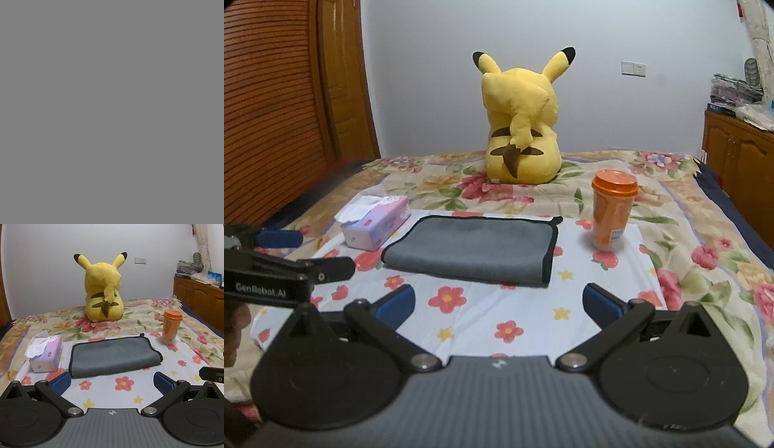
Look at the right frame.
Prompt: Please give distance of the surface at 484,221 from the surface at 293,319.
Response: 19.1 inches

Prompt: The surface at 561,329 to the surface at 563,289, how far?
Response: 3.0 inches

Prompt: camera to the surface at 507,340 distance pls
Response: 11.7 inches

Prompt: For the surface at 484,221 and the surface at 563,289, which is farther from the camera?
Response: the surface at 484,221

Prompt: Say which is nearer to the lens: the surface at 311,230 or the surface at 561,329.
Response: the surface at 561,329

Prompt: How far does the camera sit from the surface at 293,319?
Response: 2.4 inches

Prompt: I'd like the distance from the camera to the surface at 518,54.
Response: 55.1 inches

